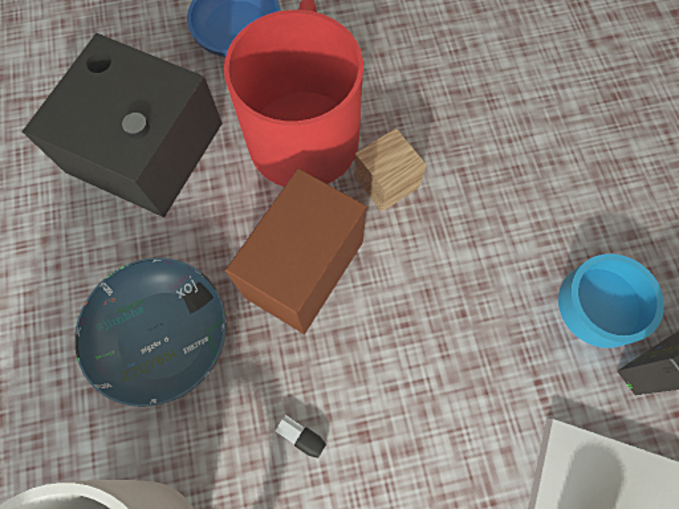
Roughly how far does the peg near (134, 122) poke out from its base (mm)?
7

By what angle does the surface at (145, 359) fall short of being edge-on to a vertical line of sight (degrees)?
90

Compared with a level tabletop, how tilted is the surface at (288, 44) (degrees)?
90

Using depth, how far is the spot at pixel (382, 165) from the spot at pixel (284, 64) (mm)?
108

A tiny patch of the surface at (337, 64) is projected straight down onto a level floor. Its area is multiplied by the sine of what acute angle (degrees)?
0

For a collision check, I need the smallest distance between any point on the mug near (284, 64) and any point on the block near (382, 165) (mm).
8

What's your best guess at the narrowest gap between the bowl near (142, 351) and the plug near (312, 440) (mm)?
55

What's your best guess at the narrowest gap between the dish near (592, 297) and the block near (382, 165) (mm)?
124

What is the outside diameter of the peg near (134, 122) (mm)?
16

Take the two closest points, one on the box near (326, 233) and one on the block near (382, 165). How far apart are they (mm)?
29

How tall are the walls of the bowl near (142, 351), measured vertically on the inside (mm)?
22

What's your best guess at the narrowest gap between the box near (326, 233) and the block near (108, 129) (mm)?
86

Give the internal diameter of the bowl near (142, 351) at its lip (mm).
95

